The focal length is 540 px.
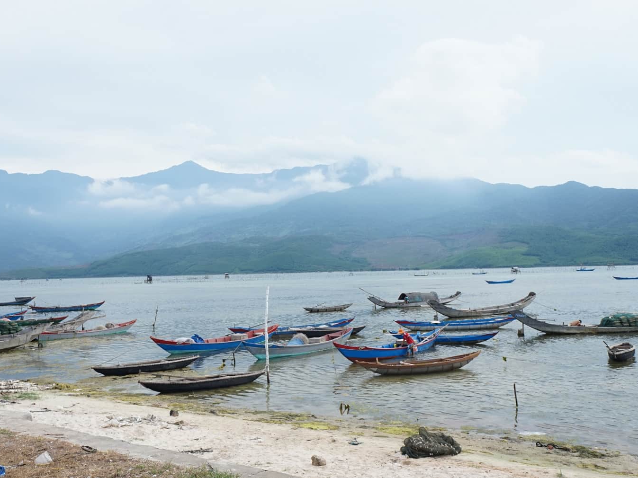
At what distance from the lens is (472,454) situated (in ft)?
50.6

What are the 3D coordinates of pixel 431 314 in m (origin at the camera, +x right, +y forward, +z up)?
(13.76, 66.78, -9.39)

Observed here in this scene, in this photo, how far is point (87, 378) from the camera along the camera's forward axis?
30.1 m

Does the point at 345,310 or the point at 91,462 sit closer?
the point at 91,462

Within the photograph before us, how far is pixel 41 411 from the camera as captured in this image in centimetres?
1928

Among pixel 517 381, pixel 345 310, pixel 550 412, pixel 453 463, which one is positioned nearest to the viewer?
pixel 453 463

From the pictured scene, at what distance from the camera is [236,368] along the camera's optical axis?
33099 millimetres

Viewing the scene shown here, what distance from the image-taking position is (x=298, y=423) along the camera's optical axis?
19.5 metres

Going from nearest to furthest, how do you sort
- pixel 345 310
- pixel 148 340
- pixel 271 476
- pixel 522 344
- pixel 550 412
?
pixel 271 476 < pixel 550 412 < pixel 522 344 < pixel 148 340 < pixel 345 310

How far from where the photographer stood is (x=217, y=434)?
16.7 metres

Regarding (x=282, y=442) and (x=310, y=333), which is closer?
(x=282, y=442)

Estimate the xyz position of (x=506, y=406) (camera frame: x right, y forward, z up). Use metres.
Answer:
(7.65, 22.39, -6.90)

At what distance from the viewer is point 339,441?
16329 mm

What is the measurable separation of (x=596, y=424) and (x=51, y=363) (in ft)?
108

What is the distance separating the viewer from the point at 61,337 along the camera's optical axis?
1907 inches

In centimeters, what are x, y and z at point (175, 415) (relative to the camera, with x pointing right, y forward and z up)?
(-522, 1937, -642)

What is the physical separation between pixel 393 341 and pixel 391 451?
86.0 ft

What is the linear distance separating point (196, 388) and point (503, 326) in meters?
36.9

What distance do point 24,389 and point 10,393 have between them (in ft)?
5.61

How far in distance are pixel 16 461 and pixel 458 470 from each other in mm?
10150

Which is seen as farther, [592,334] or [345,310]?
[345,310]

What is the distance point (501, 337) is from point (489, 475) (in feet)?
113

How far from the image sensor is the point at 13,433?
1408 centimetres
